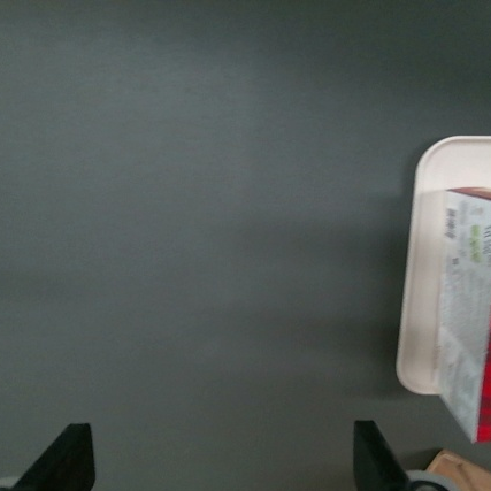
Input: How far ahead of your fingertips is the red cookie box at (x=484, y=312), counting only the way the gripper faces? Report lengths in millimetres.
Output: 190 mm
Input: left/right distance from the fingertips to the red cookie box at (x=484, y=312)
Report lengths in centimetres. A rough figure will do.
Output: 20 cm to the right
